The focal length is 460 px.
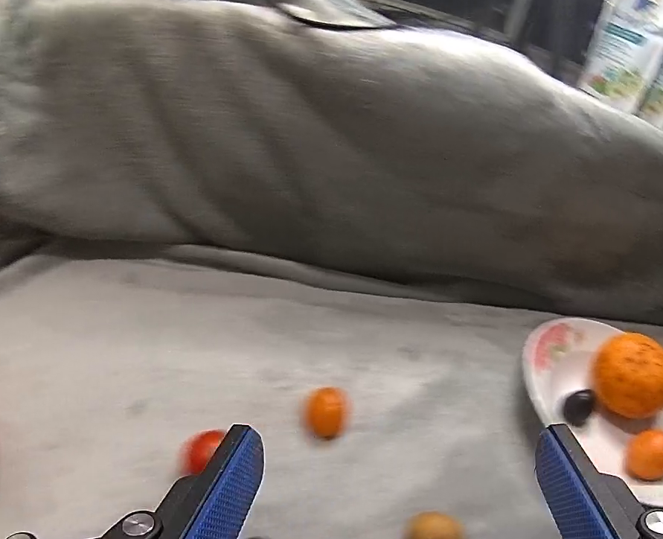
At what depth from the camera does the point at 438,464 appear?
24.4 cm

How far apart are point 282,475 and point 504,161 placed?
9.78 inches

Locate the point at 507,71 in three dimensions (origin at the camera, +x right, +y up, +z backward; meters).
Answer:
(0.117, 0.141, -0.281)

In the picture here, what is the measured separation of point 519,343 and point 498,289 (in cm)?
5.4

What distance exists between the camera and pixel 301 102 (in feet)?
0.919

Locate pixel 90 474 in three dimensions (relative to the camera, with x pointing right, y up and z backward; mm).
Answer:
(-131, -102, -198)

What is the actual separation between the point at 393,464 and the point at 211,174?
226mm

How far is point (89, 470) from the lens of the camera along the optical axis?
20.1cm

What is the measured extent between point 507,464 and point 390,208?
0.192 metres

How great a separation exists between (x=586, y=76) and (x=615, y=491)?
0.572 metres

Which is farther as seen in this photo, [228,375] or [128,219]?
[128,219]

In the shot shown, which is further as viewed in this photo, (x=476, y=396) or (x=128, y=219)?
(x=128, y=219)

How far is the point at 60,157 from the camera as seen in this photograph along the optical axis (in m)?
0.281

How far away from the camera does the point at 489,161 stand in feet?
0.978

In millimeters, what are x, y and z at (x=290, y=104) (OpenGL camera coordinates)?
(-28, 106, -281)

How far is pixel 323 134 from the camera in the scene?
0.292m

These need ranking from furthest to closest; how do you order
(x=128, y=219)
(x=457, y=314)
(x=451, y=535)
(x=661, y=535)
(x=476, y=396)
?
(x=457, y=314)
(x=128, y=219)
(x=476, y=396)
(x=451, y=535)
(x=661, y=535)

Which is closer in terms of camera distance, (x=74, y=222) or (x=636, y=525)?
(x=636, y=525)

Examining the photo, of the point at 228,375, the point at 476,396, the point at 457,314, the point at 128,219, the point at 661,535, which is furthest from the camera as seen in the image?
the point at 457,314

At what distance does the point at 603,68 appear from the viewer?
0.456 m

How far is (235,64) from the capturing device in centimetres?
26.9

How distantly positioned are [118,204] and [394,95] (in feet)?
0.692

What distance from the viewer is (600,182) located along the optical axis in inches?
12.20
